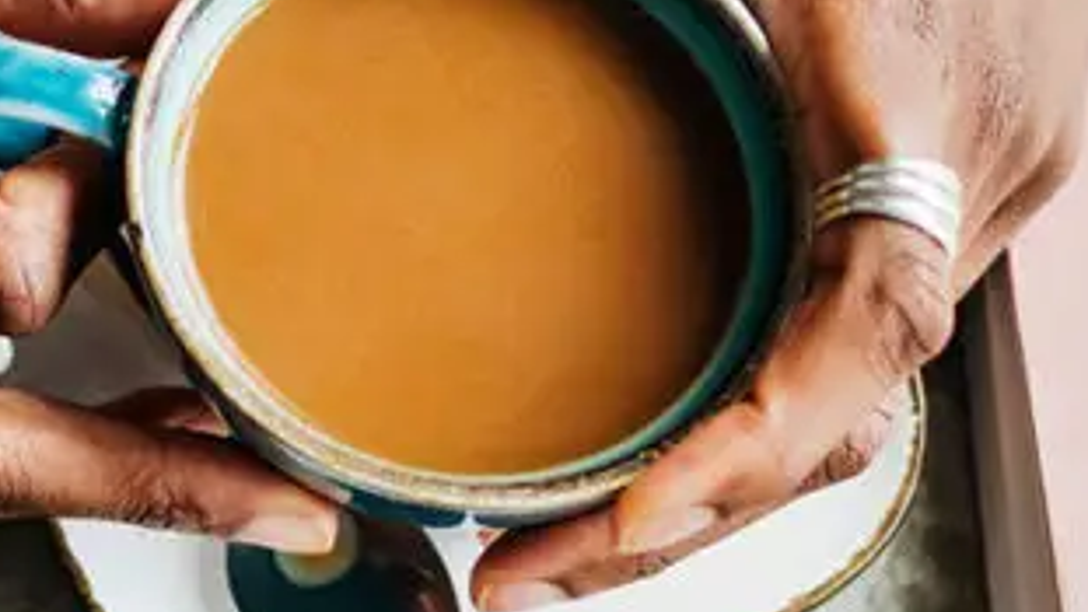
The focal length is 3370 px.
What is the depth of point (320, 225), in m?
0.430
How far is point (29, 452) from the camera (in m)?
0.454
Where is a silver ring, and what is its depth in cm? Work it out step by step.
Pixel: (897, 197)
Edges: (813, 194), (960, 204)
Size in the image = √((960 - 813)² + (204 - 194)²) = 147 px
Real size ≈ 1.9 cm
Depth = focal length × real size / size in the image = 3370 × 1.9 / 147 = 43.6 cm
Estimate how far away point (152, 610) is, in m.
0.486
